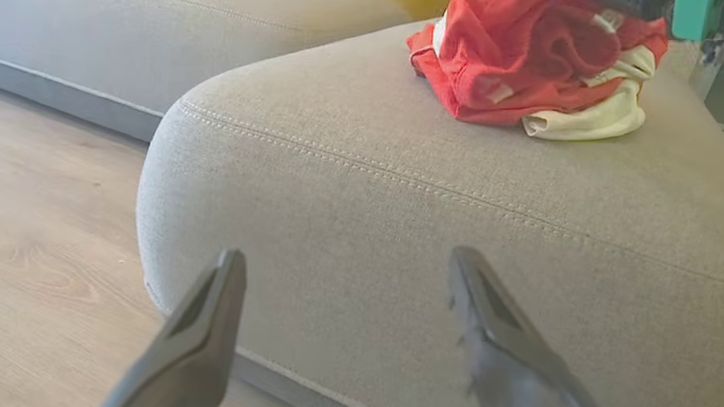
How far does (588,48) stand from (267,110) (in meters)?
0.274

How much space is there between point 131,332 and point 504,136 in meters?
0.528

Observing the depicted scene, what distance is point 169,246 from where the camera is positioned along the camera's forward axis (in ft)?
1.625

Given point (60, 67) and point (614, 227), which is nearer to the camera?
point (614, 227)

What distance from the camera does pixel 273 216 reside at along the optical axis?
432mm

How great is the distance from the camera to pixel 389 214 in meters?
0.395

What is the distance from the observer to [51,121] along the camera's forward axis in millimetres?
1170

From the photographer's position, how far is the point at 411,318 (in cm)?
40.8

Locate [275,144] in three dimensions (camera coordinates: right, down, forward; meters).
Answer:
(-0.073, -0.049, 0.429)

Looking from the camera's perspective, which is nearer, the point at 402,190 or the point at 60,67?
the point at 402,190

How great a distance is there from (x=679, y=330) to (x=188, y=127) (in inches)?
16.31

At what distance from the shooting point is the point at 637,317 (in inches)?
13.51

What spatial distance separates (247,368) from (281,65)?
12.33 inches

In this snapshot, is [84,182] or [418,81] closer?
[418,81]

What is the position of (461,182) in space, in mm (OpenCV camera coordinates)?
(73, -15, 385)

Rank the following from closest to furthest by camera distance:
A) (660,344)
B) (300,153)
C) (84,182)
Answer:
(660,344), (300,153), (84,182)

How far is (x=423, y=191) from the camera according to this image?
387 mm

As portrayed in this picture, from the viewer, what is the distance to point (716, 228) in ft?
1.177

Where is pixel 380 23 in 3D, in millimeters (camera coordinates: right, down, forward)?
(37, -379, 1083)

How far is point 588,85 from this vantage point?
43.5cm

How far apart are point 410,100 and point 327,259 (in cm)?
15.9

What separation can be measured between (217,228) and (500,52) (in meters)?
0.287

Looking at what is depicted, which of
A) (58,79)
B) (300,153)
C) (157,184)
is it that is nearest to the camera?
(300,153)
